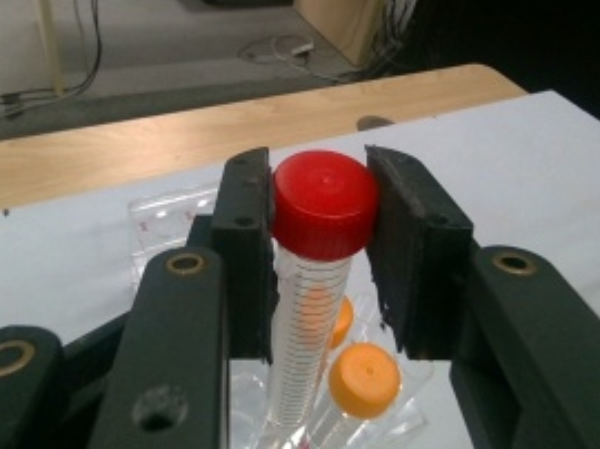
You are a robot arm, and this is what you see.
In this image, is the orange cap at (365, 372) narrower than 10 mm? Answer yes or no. no
